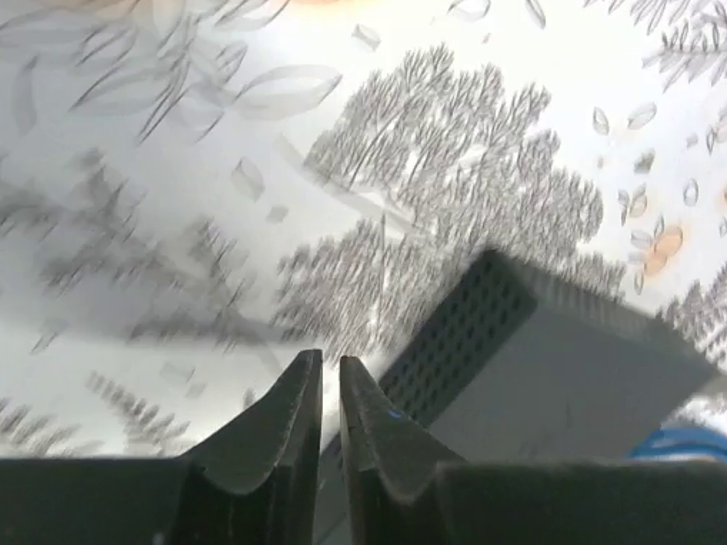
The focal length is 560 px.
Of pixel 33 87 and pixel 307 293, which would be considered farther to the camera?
pixel 307 293

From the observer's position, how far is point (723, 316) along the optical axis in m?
0.217

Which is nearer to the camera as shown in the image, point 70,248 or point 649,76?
point 70,248

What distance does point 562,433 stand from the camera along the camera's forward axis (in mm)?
177

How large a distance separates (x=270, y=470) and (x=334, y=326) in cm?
8.4

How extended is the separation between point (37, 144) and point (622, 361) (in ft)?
0.521

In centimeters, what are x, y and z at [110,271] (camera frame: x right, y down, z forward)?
(-5.7, 0.0, 12.3)

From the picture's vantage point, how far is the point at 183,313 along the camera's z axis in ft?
0.448

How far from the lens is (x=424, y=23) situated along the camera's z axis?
0.113 m

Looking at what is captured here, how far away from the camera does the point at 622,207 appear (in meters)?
0.163

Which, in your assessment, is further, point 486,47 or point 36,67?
point 486,47

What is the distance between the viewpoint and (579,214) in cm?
15.9

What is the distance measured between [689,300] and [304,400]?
158mm

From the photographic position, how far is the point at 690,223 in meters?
0.177

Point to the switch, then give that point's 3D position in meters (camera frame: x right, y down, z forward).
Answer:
(560,367), at (0.055, 0.027, 0.158)

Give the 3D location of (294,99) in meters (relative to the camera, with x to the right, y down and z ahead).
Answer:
(-0.014, -0.035, 0.114)

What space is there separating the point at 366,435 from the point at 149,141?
0.070m

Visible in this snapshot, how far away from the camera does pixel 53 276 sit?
119 mm
